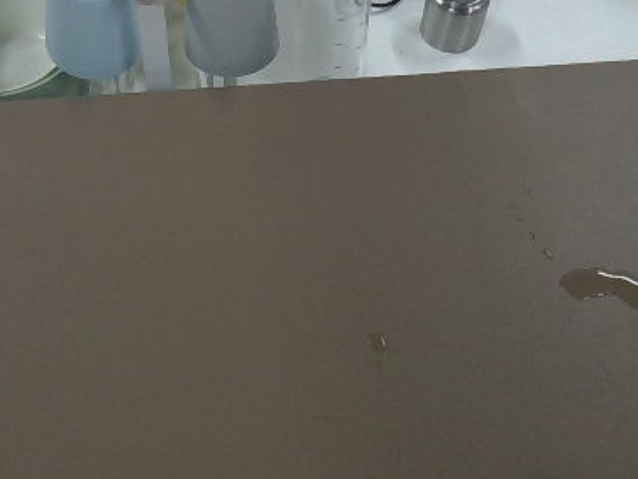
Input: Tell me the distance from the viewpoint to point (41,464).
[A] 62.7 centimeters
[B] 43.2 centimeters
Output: [B]
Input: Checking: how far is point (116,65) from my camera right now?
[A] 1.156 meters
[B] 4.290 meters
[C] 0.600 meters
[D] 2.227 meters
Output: [C]
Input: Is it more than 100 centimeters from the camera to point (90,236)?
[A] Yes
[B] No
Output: [B]
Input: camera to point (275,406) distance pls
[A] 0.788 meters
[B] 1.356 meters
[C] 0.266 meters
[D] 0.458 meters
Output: [D]
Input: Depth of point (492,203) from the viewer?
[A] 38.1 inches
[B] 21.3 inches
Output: [B]
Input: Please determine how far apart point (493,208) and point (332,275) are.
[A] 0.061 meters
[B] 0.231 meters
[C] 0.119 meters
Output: [C]
